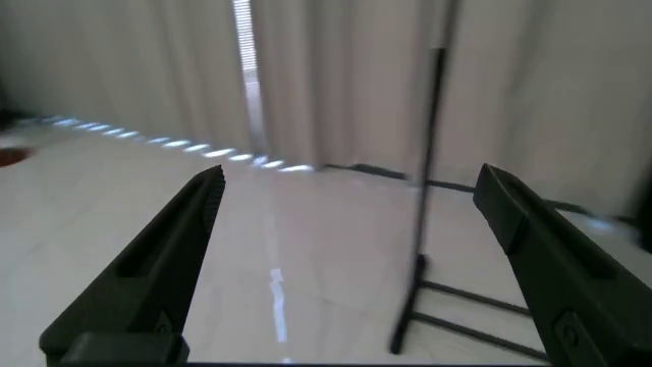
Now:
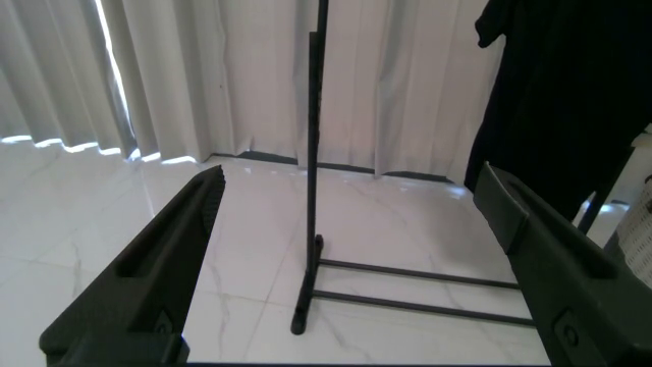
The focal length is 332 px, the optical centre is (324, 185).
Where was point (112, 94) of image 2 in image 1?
[248, 107]
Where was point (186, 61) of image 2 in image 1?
[311, 78]
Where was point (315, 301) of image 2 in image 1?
[415, 323]
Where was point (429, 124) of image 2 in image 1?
[567, 146]
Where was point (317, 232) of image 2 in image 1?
[421, 252]
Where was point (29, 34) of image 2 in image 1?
[194, 59]
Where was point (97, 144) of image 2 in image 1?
[233, 150]
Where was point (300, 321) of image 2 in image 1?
[397, 341]
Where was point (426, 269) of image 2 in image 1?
hidden
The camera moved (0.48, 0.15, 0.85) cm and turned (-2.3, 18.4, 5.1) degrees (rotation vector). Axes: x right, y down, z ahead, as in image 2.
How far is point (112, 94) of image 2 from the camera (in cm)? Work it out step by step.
Match in image 1: (248, 107)
Lens distortion: small
With the camera's turn undone = (248, 107) rotated by (2.3, -18.4, -5.1) degrees = (112, 94)
Parallax in x = 112 - 112 = 0 px, too small to triangulate
Depth by eye ≈ 159.6 cm
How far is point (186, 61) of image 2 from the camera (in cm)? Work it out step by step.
Match in image 1: (311, 78)
Lens distortion: small
With the camera's turn undone = (311, 78) rotated by (2.3, -18.4, -5.1) degrees = (187, 61)
Parallax in x = 187 - 186 = 1 px, too small to triangulate
Depth by eye ≈ 149.6 cm
